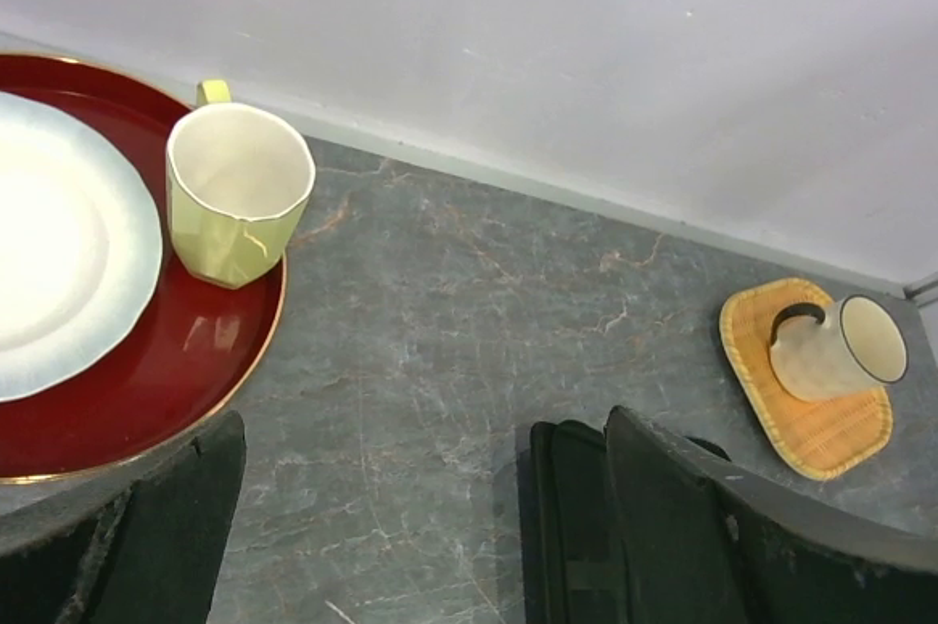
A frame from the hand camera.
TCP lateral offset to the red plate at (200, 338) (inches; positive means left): 6
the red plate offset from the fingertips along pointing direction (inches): 8
